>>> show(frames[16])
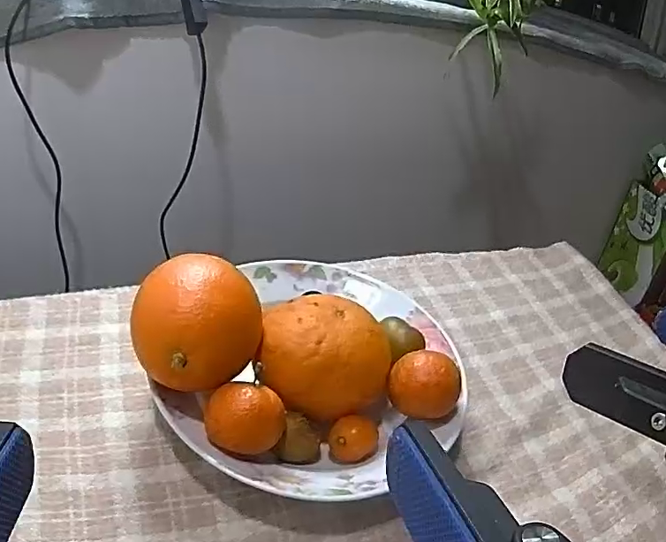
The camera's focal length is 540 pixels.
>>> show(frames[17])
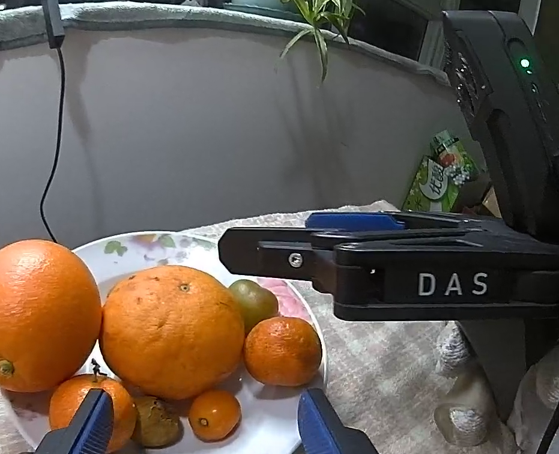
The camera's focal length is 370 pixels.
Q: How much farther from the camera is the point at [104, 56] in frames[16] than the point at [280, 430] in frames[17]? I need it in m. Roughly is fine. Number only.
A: 0.27
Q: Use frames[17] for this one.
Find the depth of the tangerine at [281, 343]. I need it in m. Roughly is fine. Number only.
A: 0.16
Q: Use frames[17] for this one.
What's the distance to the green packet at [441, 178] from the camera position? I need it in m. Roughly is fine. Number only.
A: 0.77
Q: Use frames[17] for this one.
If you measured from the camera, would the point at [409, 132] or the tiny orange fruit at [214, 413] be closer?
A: tiny orange fruit at [214, 413]
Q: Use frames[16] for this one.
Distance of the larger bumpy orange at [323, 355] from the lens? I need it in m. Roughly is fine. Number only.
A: 0.26
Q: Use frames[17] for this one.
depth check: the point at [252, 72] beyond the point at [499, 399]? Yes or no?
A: yes
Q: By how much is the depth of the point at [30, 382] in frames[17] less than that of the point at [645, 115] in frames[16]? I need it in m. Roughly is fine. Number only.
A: 0.65
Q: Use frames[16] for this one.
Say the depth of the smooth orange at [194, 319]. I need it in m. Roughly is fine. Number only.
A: 0.23
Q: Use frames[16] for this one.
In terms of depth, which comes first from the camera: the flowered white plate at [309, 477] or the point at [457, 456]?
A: flowered white plate at [309, 477]
